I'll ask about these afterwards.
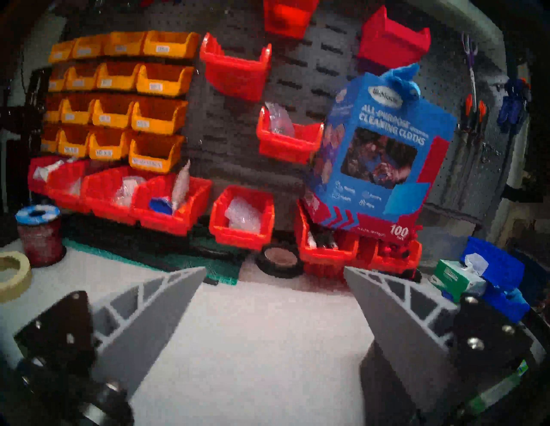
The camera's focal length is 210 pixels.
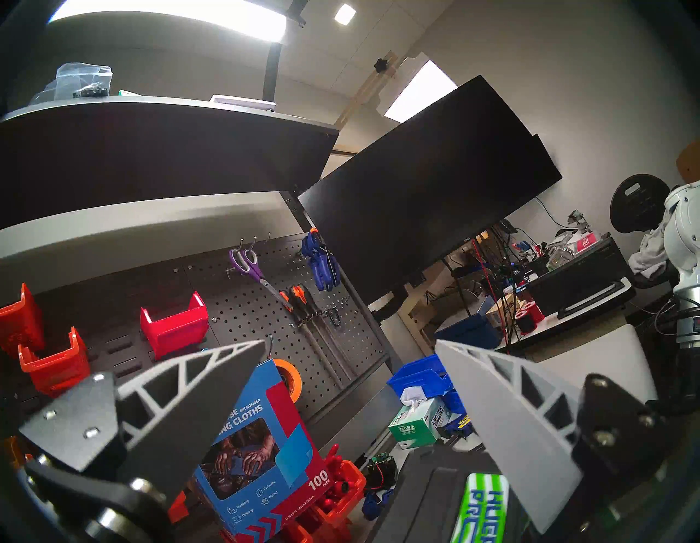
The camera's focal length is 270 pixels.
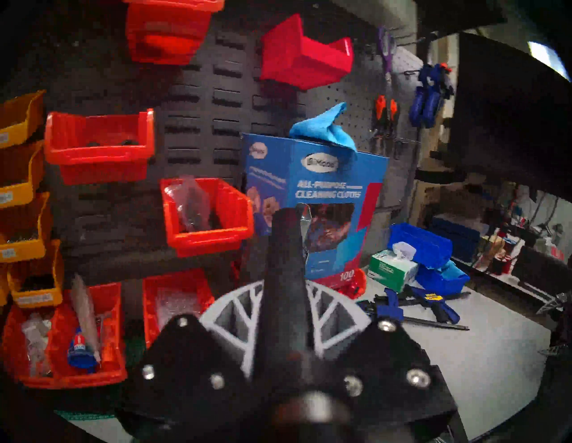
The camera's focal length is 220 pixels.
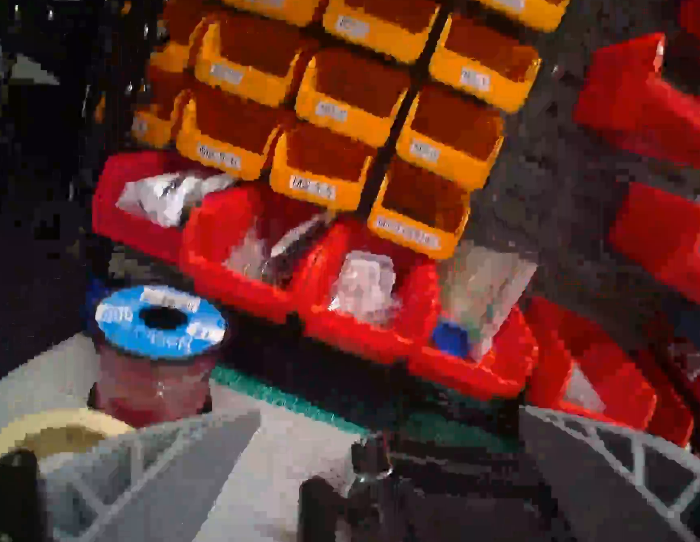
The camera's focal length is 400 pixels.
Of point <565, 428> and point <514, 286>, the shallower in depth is point <565, 428>.
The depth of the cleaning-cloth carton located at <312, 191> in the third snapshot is 26.8 cm.
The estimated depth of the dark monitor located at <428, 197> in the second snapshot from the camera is 66.2 cm.
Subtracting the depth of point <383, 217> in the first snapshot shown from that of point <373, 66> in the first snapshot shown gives 9.3 cm.
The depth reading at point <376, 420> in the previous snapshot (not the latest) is 4.2 cm.
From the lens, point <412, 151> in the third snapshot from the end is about 66.7 cm away.
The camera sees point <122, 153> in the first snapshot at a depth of 43.6 cm.
